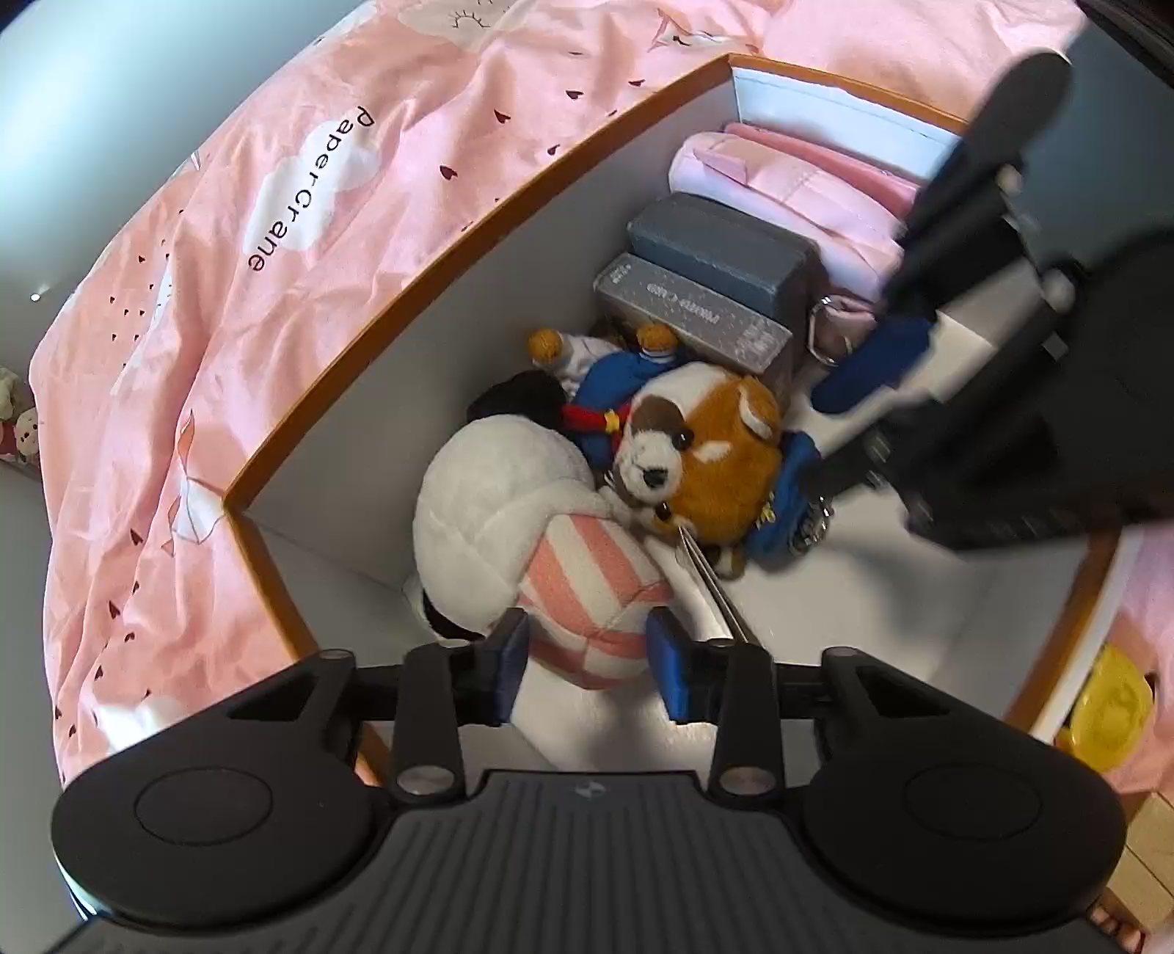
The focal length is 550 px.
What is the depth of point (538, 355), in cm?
21.7
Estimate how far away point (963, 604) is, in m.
0.182
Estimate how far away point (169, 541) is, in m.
0.310
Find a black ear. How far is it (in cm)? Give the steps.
Position in the image: (532, 395)
Opposite edges: (482, 394), (565, 401)
Span in pixels = √((565 − 482)² + (401 − 394)²) = 83 px
Actual span ≈ 3.3 cm
Depth = focal length × actual span ÷ span in pixels = 550 × 3.3 ÷ 83 = 21.9 cm
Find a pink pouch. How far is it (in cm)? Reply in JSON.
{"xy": [886, 187], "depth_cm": 18.2}
